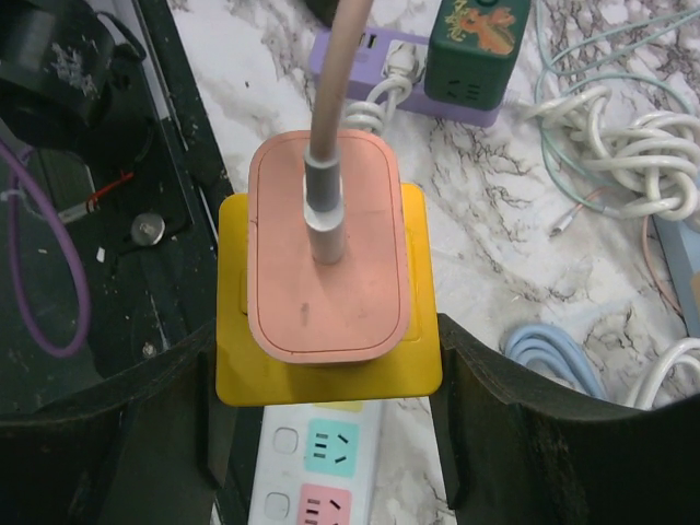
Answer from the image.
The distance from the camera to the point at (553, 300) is 12.6 in.
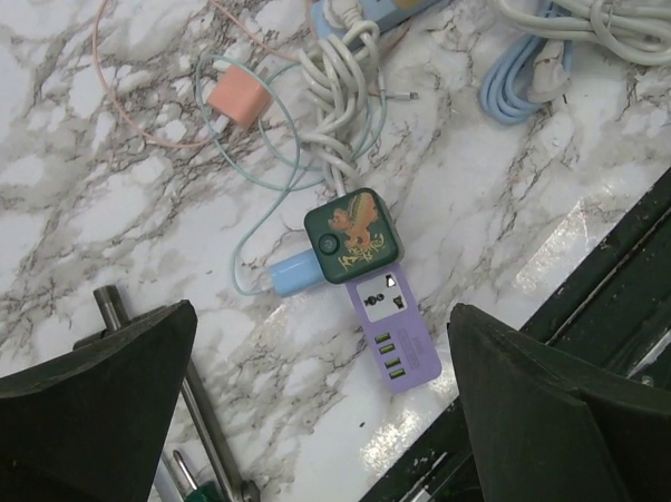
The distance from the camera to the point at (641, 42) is 14.5 in.
